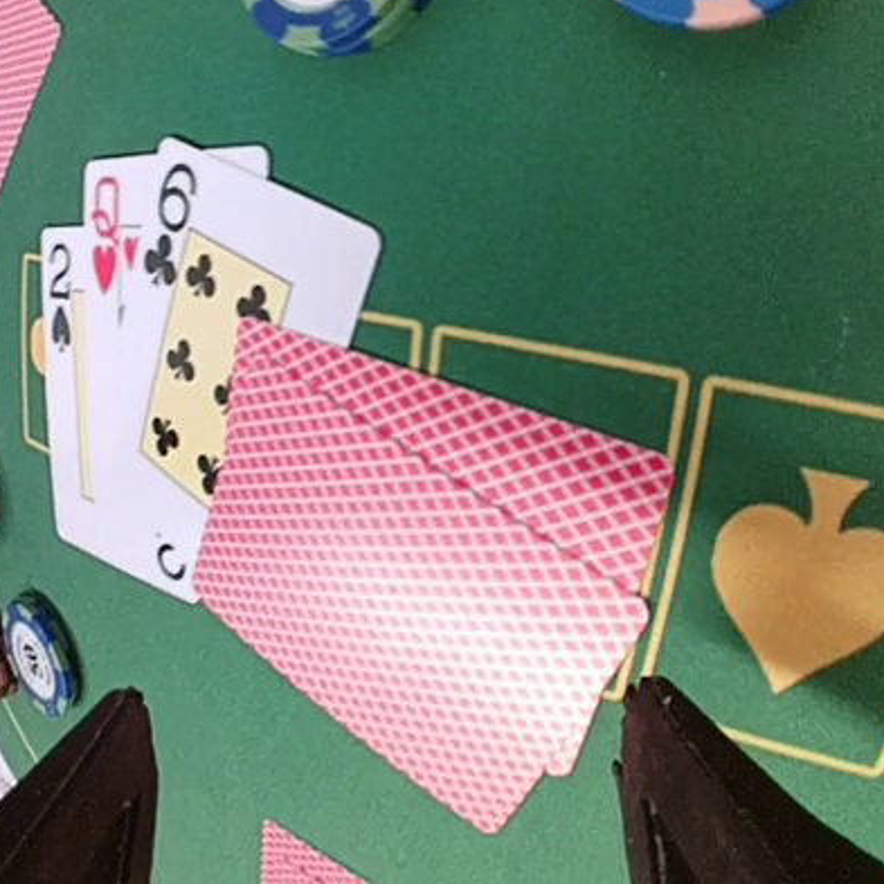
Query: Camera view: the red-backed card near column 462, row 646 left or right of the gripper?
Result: Right
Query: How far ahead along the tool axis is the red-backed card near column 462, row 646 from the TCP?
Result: About 32 mm
